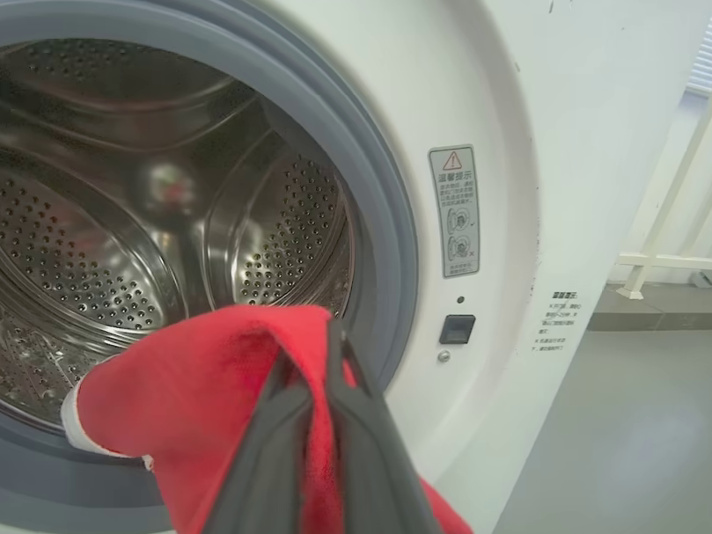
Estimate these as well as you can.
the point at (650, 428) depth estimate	42.7 inches.
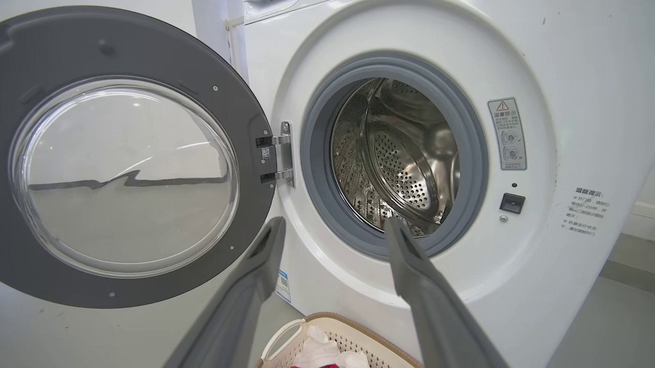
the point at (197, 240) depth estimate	18.9 inches.
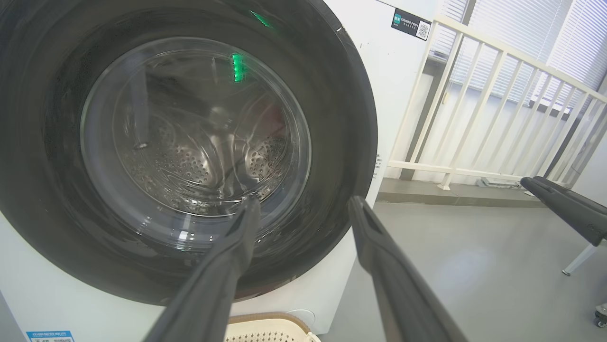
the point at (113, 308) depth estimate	15.5 inches.
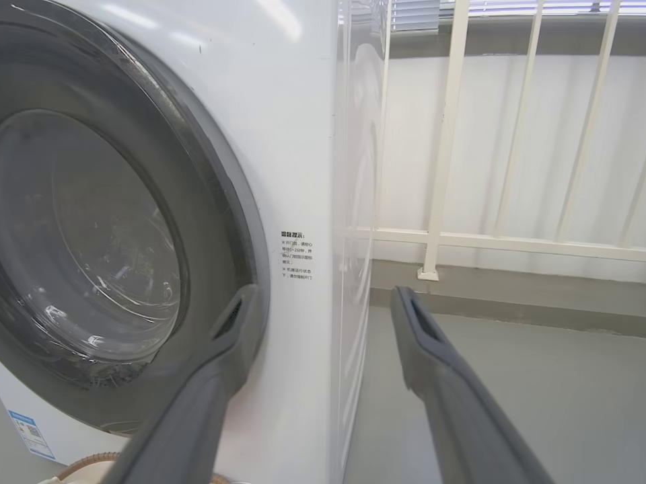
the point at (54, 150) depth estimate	16.4 inches.
